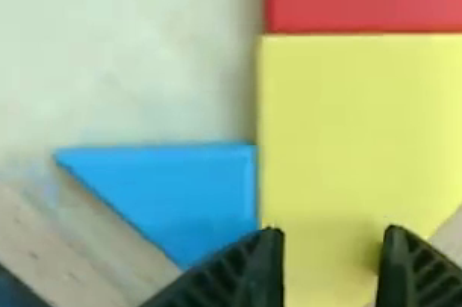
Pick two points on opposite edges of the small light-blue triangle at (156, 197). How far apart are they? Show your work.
Real size: about 1.9 cm
Edge pixels: (155, 147), (159, 248)
Apparent size = sqrt((159 - 155)^2 + (248 - 147)^2) = 101 px
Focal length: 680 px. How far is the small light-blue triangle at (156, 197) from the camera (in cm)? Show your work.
Distance from the camera = focal length * real size / apparent size = 680 * 1.9 / 101 = 12.8 cm
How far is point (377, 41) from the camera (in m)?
0.125
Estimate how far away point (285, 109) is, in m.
0.123
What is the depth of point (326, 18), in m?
0.123
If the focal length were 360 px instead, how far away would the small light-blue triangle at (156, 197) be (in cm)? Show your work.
Distance from the camera = focal length * real size / apparent size = 360 * 1.9 / 101 = 6.8 cm
